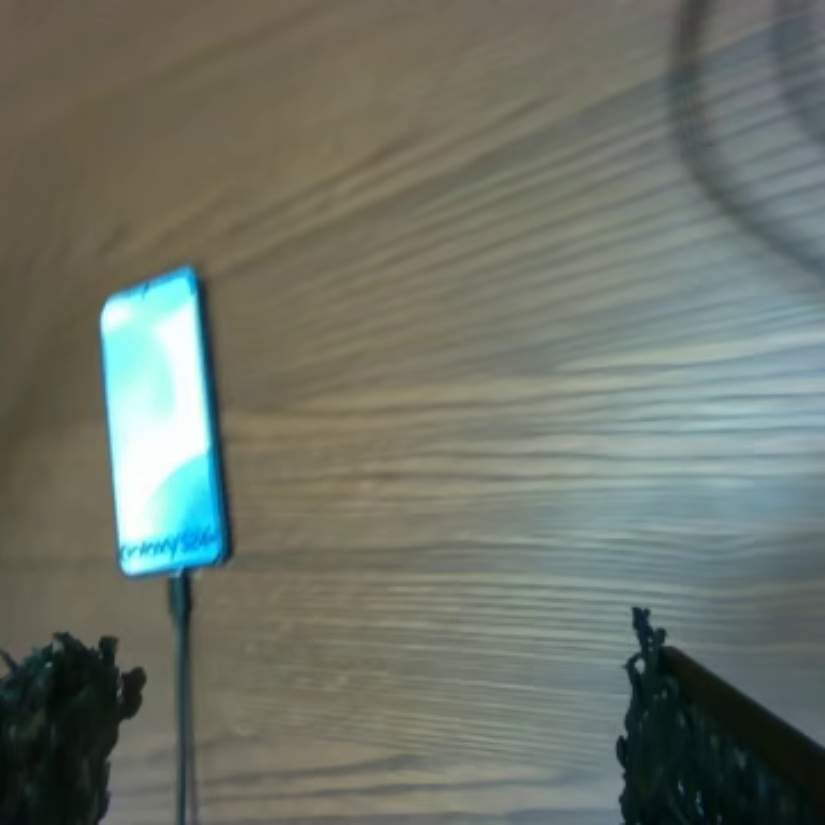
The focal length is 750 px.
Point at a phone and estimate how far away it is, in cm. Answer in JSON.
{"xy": [154, 347], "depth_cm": 40.9}
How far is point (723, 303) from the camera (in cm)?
28.5
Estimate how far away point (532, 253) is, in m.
0.322
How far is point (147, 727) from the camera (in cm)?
40.0
